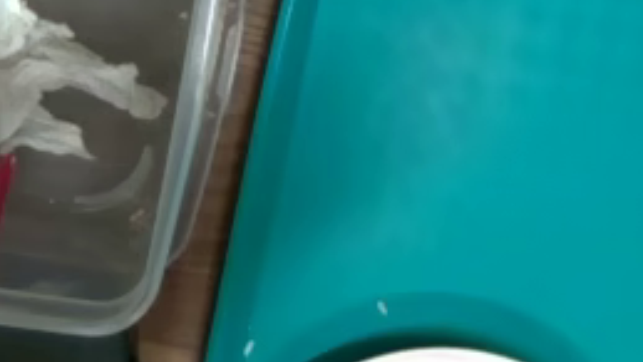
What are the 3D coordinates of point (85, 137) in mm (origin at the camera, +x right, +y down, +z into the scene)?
(-98, -19, 336)

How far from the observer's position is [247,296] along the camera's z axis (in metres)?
0.355

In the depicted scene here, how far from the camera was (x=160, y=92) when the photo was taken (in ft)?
1.066

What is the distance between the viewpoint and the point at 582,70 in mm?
352

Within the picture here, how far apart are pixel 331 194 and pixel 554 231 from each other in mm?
101

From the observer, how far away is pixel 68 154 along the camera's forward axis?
1.104 ft

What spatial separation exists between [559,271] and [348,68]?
131mm

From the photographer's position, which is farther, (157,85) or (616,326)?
(616,326)

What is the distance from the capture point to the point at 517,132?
1.161 feet

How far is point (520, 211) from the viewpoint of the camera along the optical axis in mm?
359

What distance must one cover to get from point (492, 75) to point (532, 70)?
0.018 m

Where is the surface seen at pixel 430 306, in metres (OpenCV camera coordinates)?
(0.048, 0.054, 0.363)

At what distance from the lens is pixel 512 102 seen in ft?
1.154

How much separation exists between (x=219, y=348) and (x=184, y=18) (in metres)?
0.142

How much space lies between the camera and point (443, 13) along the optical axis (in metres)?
0.344

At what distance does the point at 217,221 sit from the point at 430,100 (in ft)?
0.349

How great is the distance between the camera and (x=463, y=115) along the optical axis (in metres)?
0.351

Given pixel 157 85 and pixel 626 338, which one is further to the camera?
pixel 626 338

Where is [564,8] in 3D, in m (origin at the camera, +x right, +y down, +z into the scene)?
(0.107, -0.076, 0.347)

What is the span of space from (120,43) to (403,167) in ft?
0.433
